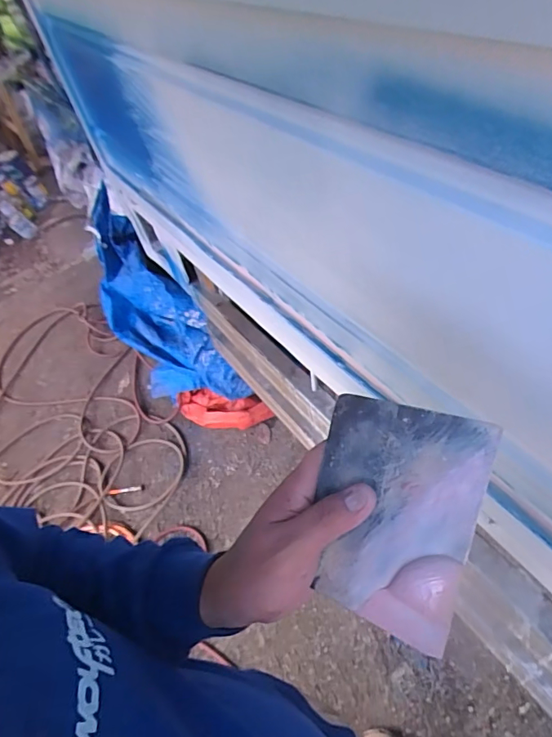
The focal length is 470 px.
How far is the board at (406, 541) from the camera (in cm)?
28.2
